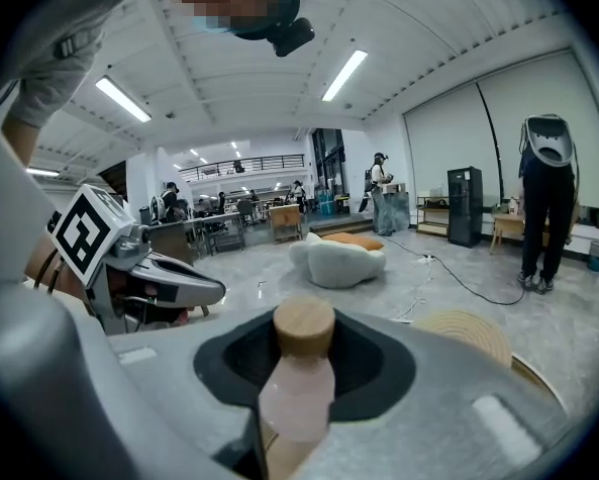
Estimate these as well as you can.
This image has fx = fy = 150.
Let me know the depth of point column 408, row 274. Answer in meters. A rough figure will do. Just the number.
1.3
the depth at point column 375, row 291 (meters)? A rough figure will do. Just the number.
1.1
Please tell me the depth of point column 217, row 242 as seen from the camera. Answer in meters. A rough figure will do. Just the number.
3.3
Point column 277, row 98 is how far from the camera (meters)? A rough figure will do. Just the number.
2.3
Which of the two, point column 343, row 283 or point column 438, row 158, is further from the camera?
point column 438, row 158
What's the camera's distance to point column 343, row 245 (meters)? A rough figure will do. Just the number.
1.1
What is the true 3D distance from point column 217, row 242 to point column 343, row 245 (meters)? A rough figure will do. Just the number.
3.1
